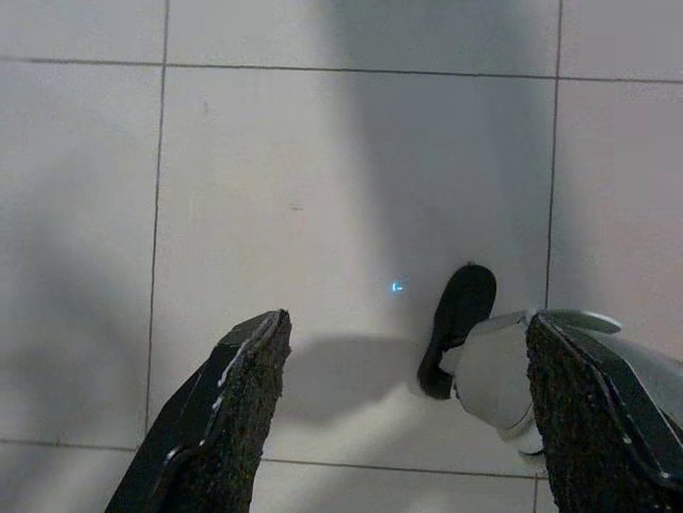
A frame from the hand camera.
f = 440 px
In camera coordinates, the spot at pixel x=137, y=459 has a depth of 6.8 centimetres.
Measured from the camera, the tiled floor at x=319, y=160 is 63.9 centimetres away.
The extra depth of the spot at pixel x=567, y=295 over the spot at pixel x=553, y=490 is 52.2 centimetres.
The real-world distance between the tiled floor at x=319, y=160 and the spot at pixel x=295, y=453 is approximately 42.6 centimetres.
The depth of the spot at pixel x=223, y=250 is 63.6 centimetres.
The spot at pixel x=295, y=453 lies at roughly 61.8 centimetres from the camera.
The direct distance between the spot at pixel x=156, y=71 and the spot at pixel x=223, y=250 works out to 30.1 centimetres.
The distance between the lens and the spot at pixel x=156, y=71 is 66.2 centimetres.
